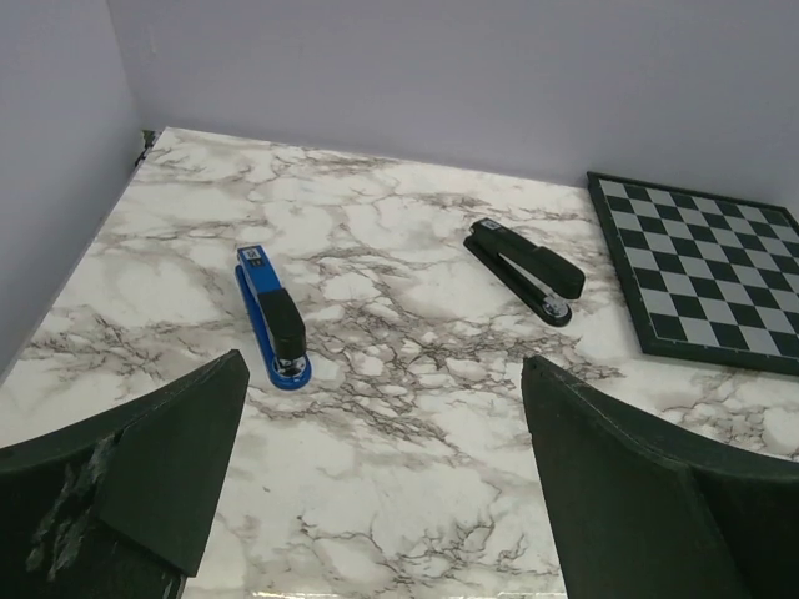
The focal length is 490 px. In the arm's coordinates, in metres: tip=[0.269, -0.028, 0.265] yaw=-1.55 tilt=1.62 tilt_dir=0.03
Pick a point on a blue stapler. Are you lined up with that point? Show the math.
Blue stapler: at (276, 318)
Spot straight below the gripper: (336, 579)
Gap right in the picture ≈ -0.067 m
Gap up in the picture ≈ 0.171 m
Picture right, in the arm's axes = (cos(yaw), sin(yaw)) = (cos(-1.55), sin(-1.55)) = (0.021, -1.000)
Picture up, in the arm's axes = (-sin(yaw), cos(yaw)) = (1.000, 0.021)
Move = gap right * picture right + gap up * picture up = -0.067 * (0.021, -1.000) + 0.171 * (1.000, 0.021) = (0.170, 0.071) m
Target = tip + move = (0.269, -0.028) + (0.170, 0.071) = (0.439, 0.043) m
Distance to move = sqrt(0.170^2 + 0.071^2) = 0.184 m
Lined up (within 0.02 m)? 0.184 >= 0.02, so no
